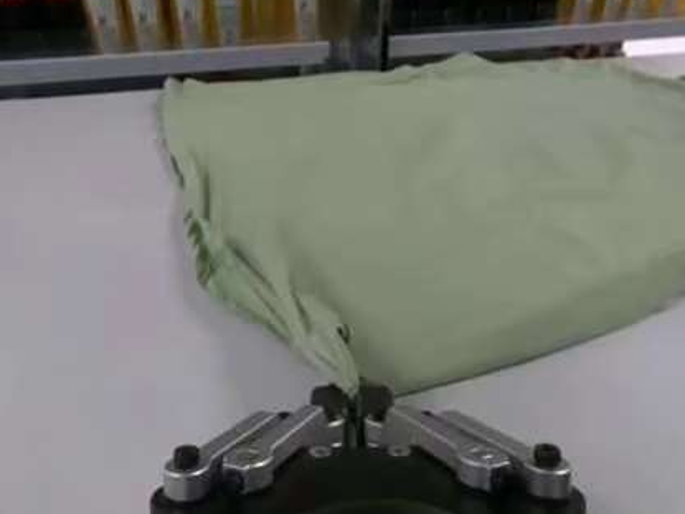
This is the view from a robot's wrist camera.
Q: Please tell me the depth of pixel <288, 141> as seen from the camera.
A: The depth of pixel <288, 141> is 0.452 m.
Q: camera to pixel <342, 228> distance pls
A: Pixel <342, 228> is at a depth of 0.343 m.
Q: Please determine whether pixel <98, 288> is closer to the camera than pixel <497, 101>.
A: yep
